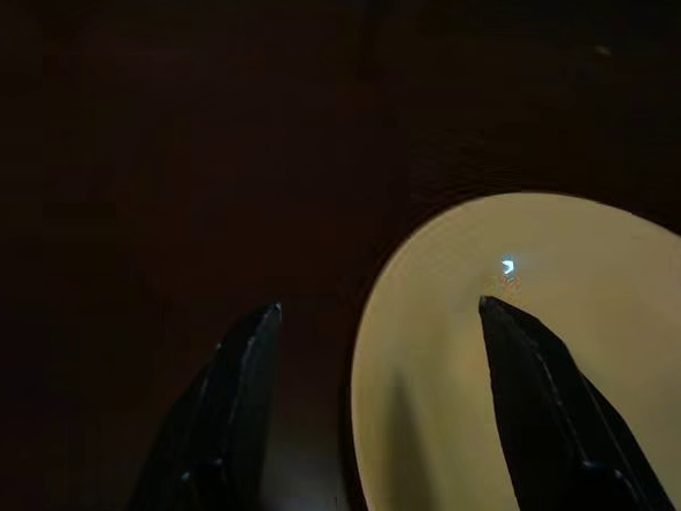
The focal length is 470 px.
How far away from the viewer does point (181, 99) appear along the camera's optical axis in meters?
0.225

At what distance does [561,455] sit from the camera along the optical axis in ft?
0.232

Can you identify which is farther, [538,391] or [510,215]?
[510,215]

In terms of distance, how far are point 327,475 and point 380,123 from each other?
168mm

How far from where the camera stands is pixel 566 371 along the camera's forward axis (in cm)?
8.0

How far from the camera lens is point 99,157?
0.642 ft

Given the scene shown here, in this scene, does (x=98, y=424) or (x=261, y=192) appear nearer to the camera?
(x=98, y=424)

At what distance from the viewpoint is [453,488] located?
0.479 ft

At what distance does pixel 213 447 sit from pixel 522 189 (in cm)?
20.6

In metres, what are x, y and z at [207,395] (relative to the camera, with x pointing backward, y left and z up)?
(-0.074, 0.021, -0.022)

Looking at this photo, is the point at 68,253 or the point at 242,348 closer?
the point at 242,348

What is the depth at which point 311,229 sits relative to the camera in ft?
0.633

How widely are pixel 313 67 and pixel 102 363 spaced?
0.610 ft

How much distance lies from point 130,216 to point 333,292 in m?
0.084

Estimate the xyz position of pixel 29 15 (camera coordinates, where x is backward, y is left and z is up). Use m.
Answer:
(-0.241, 0.161, 0.124)

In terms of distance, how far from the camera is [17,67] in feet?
0.714

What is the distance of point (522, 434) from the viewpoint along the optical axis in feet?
0.277
